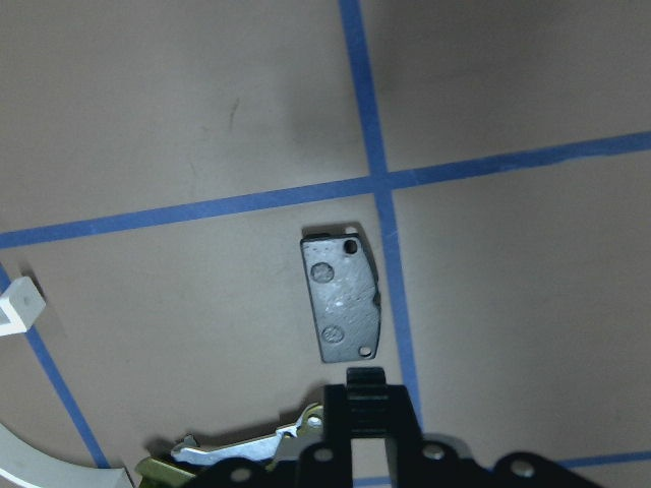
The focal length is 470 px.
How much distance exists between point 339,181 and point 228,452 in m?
0.213

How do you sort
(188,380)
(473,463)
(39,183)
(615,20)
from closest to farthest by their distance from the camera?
(473,463)
(615,20)
(39,183)
(188,380)

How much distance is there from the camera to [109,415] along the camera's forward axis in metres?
0.341

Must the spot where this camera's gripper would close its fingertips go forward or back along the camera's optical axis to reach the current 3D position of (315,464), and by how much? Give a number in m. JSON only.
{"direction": "back", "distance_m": 0.051}

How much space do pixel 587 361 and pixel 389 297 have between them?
141mm

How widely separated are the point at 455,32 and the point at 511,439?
0.279m

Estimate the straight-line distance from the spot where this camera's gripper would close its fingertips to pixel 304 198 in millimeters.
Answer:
138

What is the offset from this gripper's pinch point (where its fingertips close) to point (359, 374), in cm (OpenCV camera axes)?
(-0.2, -1.4, 0.1)

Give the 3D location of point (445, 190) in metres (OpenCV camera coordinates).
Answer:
(0.065, -0.031, 0.263)

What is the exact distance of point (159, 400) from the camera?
333 mm

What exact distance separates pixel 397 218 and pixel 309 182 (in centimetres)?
5.4

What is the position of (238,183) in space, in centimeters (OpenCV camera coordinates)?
(-5.0, -3.5, 26.4)

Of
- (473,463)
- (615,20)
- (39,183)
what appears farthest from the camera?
(39,183)

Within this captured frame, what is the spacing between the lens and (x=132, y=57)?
0.777ft

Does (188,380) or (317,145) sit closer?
(317,145)

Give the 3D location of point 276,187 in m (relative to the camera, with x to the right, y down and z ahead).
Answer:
(-0.029, -0.033, 0.264)

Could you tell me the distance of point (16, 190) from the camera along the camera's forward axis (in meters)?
0.268

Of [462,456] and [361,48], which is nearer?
[462,456]

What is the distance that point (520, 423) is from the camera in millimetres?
335

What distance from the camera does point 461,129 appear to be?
24.8 centimetres

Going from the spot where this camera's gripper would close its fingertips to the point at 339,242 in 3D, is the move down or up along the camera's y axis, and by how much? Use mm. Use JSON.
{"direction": "up", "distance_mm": 59}

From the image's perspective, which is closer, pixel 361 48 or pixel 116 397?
pixel 361 48

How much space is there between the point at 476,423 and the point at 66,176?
310mm

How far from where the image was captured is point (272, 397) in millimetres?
329

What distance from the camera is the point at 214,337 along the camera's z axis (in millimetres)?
309

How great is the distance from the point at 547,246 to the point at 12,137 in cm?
30.6

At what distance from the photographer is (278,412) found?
33.5 centimetres
